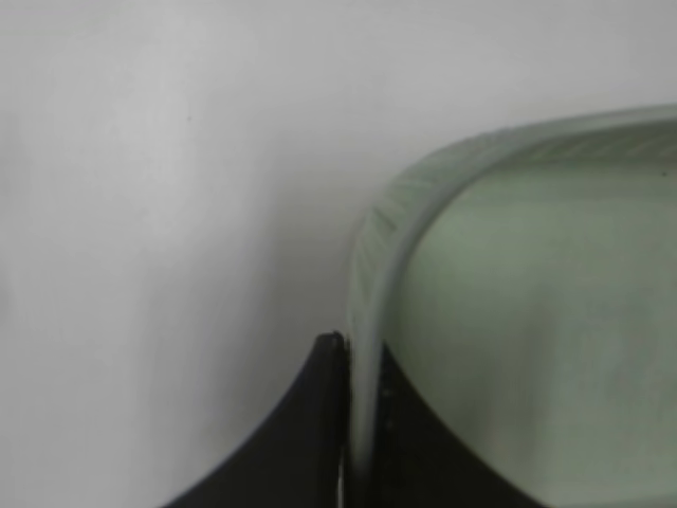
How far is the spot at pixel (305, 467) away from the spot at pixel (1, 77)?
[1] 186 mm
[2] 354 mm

[1]

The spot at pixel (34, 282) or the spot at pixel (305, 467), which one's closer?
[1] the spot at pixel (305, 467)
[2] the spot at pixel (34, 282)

[1]

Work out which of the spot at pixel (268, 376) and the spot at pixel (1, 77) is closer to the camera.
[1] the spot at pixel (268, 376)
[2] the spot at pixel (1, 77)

[2]

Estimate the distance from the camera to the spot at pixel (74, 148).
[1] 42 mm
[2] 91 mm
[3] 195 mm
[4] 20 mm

[3]

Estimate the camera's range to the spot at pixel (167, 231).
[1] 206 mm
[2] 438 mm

[1]

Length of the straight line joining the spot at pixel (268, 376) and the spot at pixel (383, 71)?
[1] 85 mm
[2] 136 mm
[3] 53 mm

[2]

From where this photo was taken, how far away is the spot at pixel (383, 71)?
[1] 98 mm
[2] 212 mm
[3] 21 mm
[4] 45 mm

[2]

